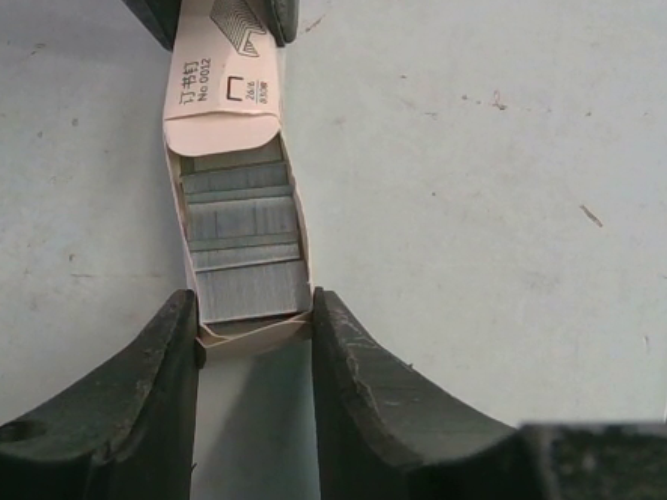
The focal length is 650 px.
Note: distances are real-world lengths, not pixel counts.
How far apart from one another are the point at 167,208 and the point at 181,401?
0.08 meters

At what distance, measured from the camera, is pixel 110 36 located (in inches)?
7.64

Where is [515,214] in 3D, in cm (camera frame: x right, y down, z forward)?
(4.5, -0.9, 16.8)

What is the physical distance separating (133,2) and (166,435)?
107 mm

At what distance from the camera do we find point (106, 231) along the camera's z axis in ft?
0.55

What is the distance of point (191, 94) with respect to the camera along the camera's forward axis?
15.2 centimetres

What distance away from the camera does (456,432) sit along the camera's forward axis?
73mm

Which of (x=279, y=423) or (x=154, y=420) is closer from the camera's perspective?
(x=154, y=420)

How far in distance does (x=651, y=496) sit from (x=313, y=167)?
0.15 metres

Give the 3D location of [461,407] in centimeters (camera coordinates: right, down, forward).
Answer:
(1.6, 2.0, 8.5)

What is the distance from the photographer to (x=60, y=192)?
173mm

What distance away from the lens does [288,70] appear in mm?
187

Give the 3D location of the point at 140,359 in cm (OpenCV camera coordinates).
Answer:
(-3.0, 1.7, 9.9)

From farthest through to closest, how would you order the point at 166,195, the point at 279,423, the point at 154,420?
1. the point at 166,195
2. the point at 279,423
3. the point at 154,420

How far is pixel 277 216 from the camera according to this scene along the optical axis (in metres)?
0.15

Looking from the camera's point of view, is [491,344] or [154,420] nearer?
[154,420]

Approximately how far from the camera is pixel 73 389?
0.09m

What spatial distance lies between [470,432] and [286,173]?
3.79 inches

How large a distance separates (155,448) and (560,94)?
150mm

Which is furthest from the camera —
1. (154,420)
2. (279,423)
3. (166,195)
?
(166,195)

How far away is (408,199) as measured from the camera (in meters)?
0.17

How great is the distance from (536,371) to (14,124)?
15.7 centimetres
